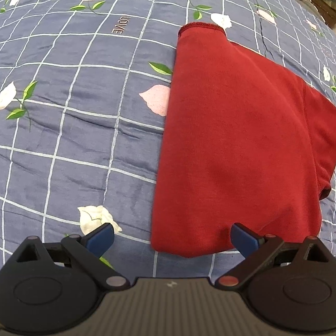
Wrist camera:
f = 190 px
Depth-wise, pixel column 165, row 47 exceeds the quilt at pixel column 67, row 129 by 4 cm.
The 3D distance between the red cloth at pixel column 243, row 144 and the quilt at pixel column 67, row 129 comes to 20 cm.
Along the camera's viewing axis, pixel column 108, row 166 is 21 cm out.
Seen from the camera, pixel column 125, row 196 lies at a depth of 21 cm.
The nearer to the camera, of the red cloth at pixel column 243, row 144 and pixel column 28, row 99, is the red cloth at pixel column 243, row 144.
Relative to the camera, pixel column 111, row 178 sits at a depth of 21 cm.
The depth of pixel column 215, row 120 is 18 cm.
